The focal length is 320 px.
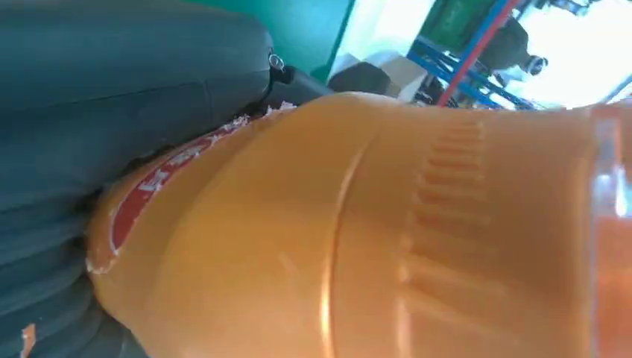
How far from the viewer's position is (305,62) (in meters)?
0.690
